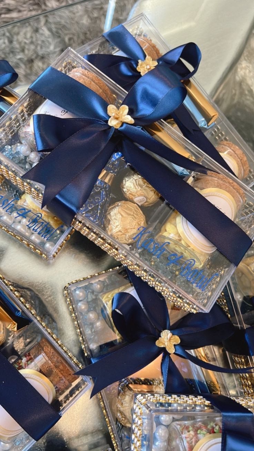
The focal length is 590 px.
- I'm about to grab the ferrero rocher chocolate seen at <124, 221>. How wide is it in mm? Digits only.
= 31
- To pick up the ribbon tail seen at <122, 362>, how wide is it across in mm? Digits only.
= 22
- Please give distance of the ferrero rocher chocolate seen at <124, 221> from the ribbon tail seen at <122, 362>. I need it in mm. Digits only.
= 117
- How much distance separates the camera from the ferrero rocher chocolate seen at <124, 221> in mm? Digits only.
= 448
